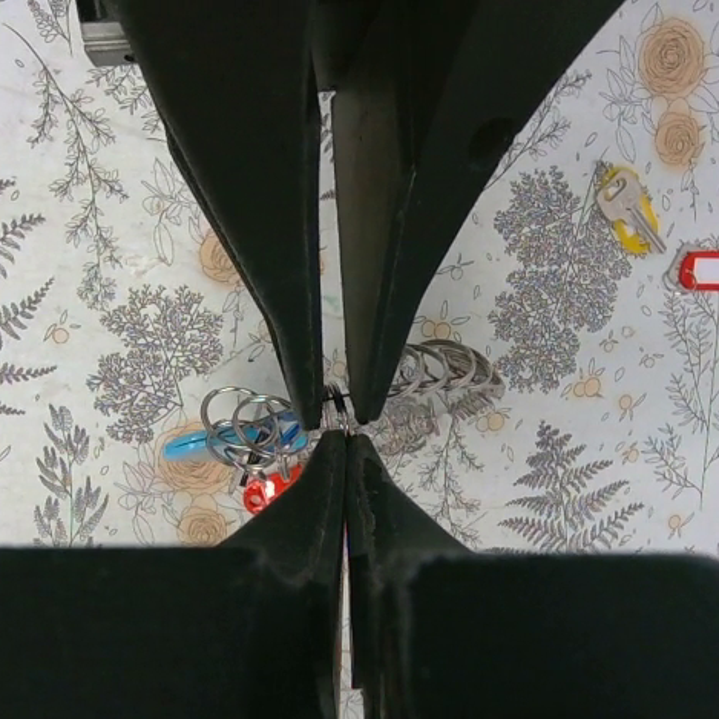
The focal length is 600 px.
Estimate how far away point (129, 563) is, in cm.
3.4
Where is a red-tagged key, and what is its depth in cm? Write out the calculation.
Pixel: (707, 270)
Edge pixels: (718, 250), (718, 290)
Apparent size = 290 - 250 = 40 px
Real size ≈ 2.2 cm
Depth = focal length × real size / apparent size = 600 × 2.2 / 40 = 33.0 cm
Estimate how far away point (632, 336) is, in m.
0.339
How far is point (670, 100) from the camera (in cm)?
31.6
